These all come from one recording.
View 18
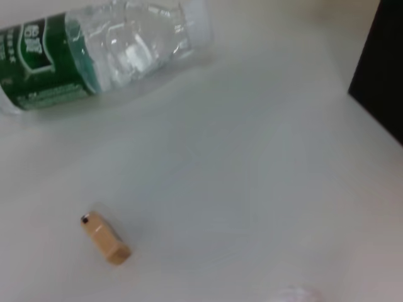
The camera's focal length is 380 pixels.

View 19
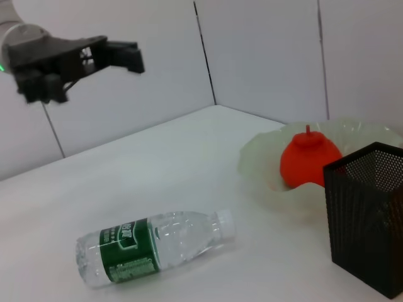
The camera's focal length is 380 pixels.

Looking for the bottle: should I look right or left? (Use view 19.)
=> Left.
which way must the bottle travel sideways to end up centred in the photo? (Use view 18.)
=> Right.
